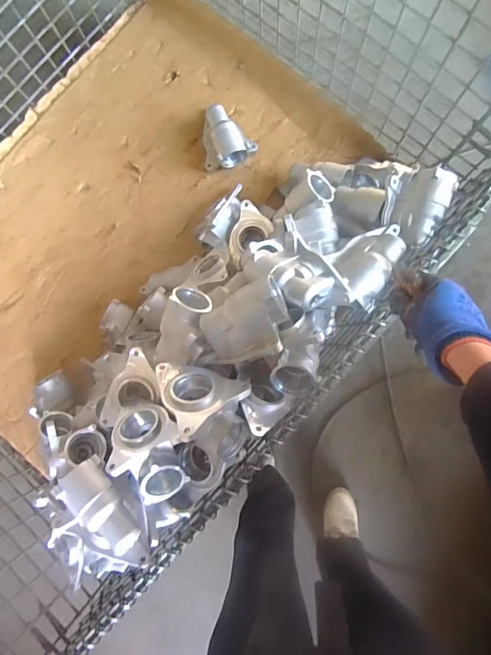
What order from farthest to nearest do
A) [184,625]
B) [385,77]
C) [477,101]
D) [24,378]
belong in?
1. [184,625]
2. [24,378]
3. [385,77]
4. [477,101]

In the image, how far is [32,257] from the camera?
110.5cm

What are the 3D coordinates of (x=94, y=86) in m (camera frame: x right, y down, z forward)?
(-0.396, -0.630, 1.135)

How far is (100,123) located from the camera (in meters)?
1.14

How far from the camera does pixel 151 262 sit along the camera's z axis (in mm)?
1095

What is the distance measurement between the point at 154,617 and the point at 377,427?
0.82 m

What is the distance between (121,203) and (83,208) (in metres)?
0.10

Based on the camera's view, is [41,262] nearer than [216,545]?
Yes

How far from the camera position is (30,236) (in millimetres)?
1104

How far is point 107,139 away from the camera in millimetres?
1131

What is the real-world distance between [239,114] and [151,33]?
1.024 ft

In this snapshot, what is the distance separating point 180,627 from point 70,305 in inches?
36.83

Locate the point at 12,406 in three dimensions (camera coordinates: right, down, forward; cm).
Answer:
(-57.2, 19.3, 106.6)

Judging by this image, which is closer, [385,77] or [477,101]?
[477,101]

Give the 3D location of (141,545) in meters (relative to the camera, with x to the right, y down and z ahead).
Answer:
(-0.171, 0.359, 0.715)

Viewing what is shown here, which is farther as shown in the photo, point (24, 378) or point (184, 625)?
point (184, 625)

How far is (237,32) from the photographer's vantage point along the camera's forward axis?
1088 millimetres

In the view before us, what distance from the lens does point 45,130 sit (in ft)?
3.73

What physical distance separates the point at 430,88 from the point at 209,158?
522 mm

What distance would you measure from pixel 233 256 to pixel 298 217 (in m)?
0.21

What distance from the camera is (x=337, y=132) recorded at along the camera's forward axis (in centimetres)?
109.5

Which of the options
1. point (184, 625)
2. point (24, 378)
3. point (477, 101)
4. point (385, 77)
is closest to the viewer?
point (477, 101)

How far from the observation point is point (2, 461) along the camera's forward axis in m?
1.01
